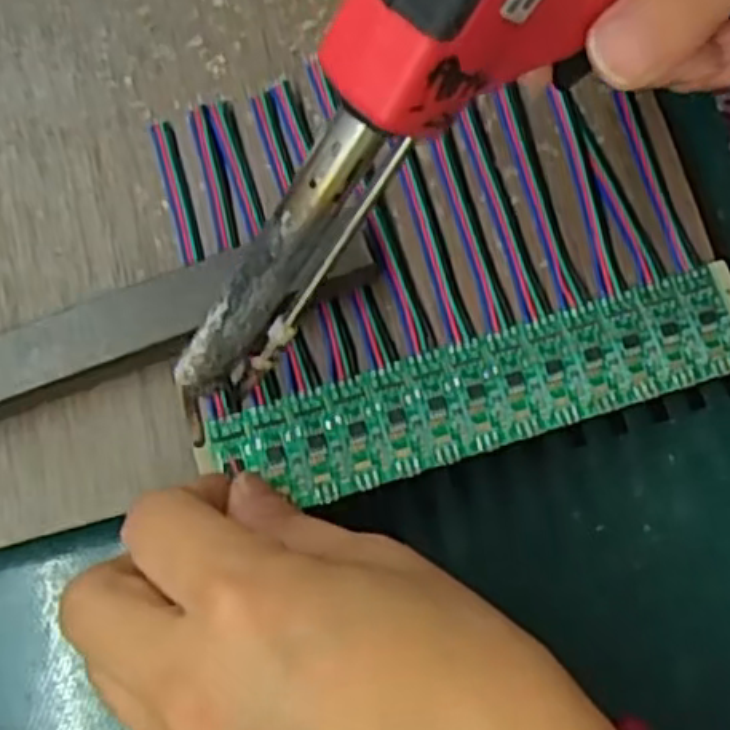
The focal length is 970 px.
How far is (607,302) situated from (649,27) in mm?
92

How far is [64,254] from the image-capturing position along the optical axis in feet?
0.991

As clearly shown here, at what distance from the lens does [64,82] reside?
0.313 m

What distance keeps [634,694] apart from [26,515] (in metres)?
0.184

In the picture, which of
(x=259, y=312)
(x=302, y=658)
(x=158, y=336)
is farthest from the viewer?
(x=158, y=336)

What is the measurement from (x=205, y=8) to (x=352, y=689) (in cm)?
22.3

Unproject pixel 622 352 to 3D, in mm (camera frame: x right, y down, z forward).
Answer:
(76, -4, 283)

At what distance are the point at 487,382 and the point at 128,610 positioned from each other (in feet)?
0.386

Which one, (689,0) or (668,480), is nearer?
(689,0)

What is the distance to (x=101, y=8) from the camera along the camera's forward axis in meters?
0.319

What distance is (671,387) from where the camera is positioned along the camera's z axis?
280mm

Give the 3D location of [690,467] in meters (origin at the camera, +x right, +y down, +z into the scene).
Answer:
(0.103, 0.032, 0.305)

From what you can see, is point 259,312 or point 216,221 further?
point 216,221

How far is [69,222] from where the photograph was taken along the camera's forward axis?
30.4 centimetres

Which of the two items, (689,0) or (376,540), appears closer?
(689,0)

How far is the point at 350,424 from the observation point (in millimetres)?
284

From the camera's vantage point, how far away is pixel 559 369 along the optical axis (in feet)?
0.931

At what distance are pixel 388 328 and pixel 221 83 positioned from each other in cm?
9.8

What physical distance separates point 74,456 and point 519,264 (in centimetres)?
14.2

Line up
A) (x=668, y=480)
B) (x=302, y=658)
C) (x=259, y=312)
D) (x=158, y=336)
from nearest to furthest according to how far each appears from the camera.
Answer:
(x=302, y=658)
(x=259, y=312)
(x=158, y=336)
(x=668, y=480)

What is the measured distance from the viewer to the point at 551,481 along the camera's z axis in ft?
1.005

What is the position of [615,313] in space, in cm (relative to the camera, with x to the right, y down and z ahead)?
(7.5, -1.5, 28.6)

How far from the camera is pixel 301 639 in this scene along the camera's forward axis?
0.657ft
